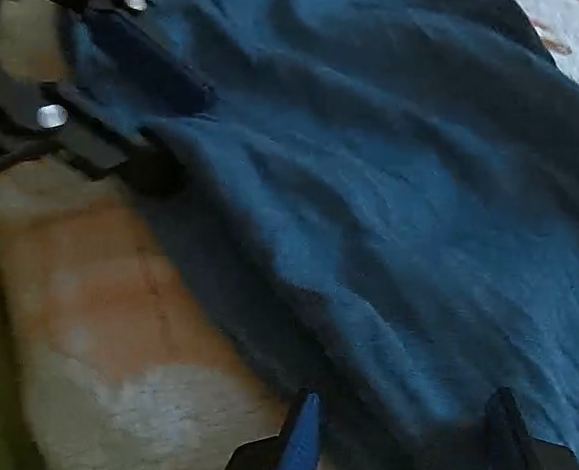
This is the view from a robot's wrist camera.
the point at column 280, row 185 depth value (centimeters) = 15.6
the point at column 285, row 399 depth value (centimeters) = 13.2
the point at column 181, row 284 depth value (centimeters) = 15.0
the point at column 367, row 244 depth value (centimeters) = 14.4
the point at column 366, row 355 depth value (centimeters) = 12.3
